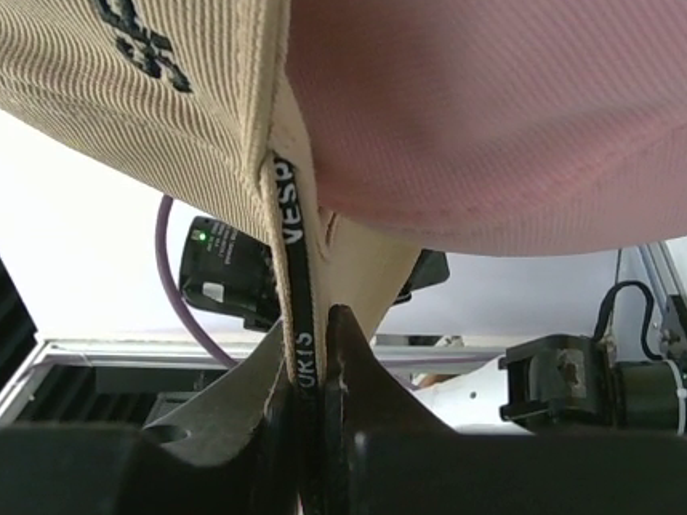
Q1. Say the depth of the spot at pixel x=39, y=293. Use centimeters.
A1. about 105.0 cm

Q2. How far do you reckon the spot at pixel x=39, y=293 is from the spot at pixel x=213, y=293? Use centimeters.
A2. about 77.5 cm

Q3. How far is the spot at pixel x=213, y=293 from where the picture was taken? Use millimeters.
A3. about 404 mm

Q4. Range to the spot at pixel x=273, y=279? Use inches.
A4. about 15.9 in

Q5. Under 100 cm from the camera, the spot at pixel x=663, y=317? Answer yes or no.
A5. yes

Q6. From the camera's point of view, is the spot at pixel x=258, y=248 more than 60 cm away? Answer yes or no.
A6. no

